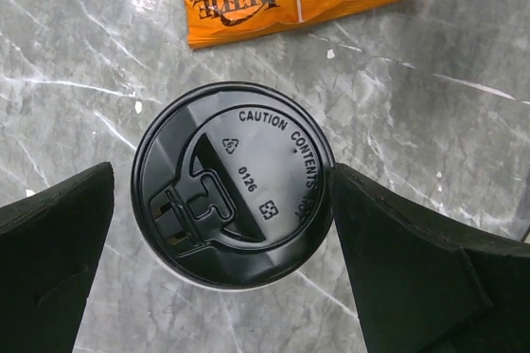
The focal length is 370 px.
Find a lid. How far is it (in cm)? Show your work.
Position in the image: (234, 162)
Edges: (228, 287), (235, 82)
Size in pixels = sqrt((235 - 228)**2 + (287 - 82)**2) = 205 px
True size ~ 8.3 cm
Distance = focal length * true size / size in pixels = 370 * 8.3 / 205 = 15.0 cm
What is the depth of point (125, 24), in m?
0.26
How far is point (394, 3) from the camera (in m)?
0.26
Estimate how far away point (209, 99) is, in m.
0.15
